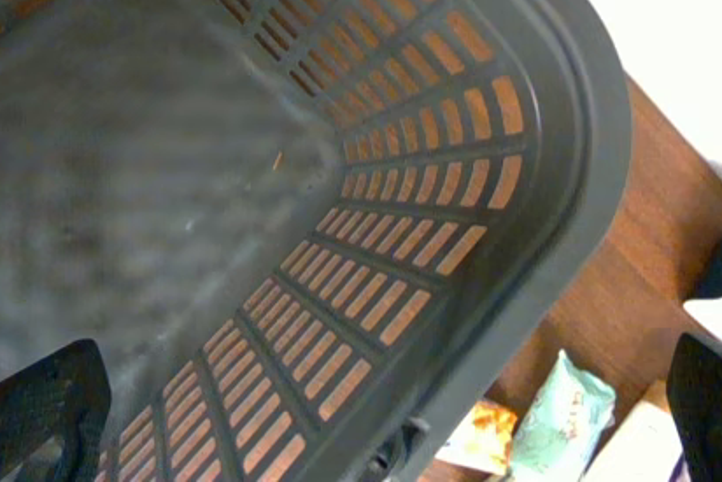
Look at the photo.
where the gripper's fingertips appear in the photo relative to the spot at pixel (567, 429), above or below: above
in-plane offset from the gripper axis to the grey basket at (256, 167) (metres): 0.101 to the left and 0.112 down
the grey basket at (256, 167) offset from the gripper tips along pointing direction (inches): 12.1
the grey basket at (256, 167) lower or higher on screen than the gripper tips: higher
